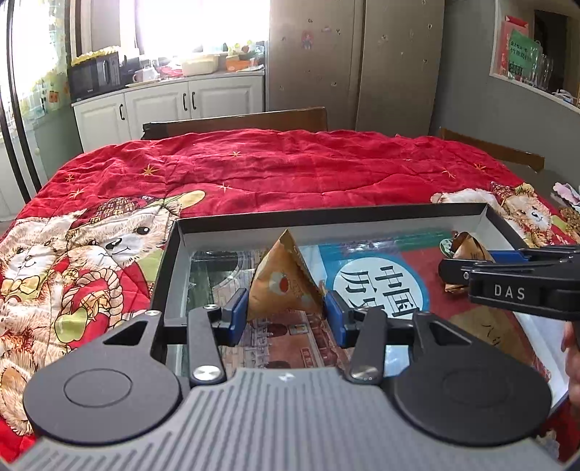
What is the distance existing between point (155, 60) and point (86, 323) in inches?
77.28

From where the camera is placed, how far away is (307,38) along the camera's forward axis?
1.016 m

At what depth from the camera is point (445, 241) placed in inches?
9.41

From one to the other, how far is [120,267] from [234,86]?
1531mm

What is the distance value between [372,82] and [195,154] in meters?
1.132

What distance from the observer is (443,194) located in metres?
0.334

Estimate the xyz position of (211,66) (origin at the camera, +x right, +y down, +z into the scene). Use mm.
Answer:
(-488, -1063, 1467)

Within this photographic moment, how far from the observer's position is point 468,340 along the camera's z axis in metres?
0.067

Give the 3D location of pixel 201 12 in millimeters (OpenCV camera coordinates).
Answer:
(-635, -1620, 1439)

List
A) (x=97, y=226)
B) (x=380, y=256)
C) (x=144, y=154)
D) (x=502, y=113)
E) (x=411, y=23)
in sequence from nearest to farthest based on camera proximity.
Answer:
1. (x=380, y=256)
2. (x=97, y=226)
3. (x=144, y=154)
4. (x=502, y=113)
5. (x=411, y=23)

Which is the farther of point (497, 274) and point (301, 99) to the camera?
point (301, 99)

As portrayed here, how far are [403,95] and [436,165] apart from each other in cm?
106.2

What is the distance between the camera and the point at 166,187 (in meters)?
0.328

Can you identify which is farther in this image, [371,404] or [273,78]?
[273,78]

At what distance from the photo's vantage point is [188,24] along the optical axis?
148.9 centimetres

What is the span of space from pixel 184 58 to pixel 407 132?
144.6 cm

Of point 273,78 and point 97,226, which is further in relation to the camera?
point 273,78

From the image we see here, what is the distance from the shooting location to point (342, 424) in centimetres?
4.3

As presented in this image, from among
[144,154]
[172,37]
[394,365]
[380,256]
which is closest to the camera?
[394,365]

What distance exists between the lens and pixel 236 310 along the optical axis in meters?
0.116

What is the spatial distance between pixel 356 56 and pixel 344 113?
0.309 metres

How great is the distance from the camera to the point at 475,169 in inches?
16.30

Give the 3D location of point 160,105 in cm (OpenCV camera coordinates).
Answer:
(-80.1, -78.7, 143.4)
